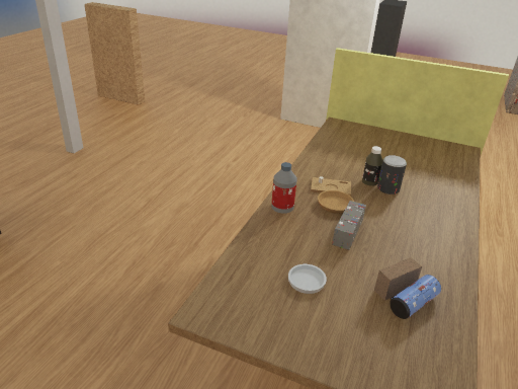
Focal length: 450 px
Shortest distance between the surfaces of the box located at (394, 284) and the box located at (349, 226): 15 centimeters
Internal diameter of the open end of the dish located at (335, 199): 10 centimeters
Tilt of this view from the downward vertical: 57°
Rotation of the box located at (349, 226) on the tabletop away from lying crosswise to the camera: 65°
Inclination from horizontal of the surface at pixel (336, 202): 0°
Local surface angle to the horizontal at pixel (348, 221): 0°
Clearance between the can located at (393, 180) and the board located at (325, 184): 9 centimeters
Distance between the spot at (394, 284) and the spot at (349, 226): 22 centimeters
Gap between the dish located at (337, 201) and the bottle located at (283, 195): 7 centimeters
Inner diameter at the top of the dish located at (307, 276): 8 centimeters
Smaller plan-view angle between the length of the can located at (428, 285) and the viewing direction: 49°
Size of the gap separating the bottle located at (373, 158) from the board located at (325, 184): 5 centimeters
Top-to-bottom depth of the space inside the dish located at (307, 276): 1 centimeter
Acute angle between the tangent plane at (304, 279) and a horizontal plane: 0°
